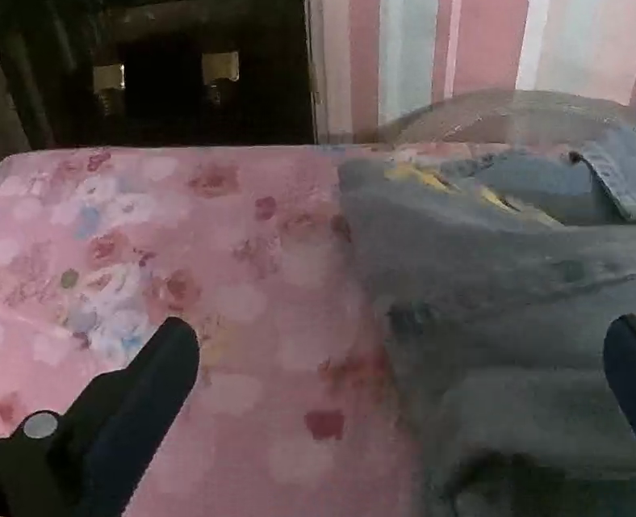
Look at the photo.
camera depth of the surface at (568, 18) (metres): 0.68
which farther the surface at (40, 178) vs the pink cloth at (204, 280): surface at (40, 178)
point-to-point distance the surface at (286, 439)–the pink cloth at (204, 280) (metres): 0.10
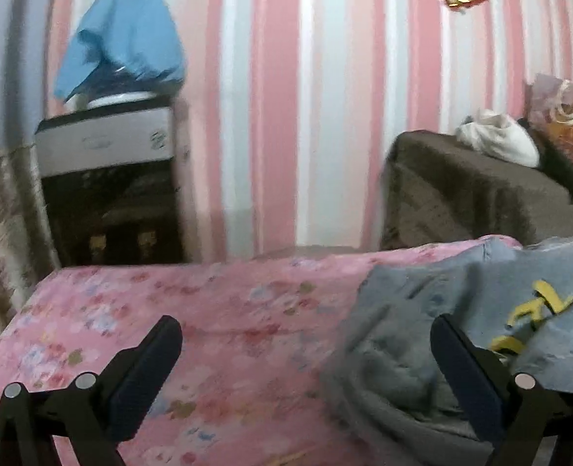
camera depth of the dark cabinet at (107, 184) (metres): 0.57
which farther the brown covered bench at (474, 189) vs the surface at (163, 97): brown covered bench at (474, 189)
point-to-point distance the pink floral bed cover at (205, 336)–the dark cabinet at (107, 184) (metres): 0.43
